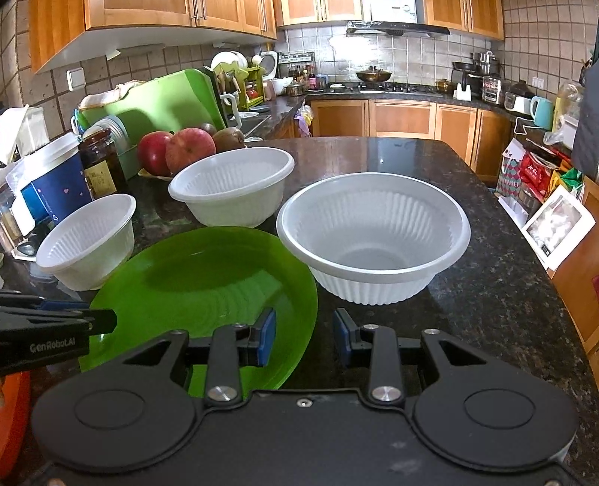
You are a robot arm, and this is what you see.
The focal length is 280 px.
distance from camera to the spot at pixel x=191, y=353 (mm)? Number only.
81
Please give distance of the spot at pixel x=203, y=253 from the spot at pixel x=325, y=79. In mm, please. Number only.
2810
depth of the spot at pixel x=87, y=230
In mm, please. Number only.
257
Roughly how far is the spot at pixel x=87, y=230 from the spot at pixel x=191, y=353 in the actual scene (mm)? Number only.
291
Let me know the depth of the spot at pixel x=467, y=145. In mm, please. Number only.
2250
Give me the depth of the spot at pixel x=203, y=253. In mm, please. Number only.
249
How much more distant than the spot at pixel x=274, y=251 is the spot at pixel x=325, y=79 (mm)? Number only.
2244
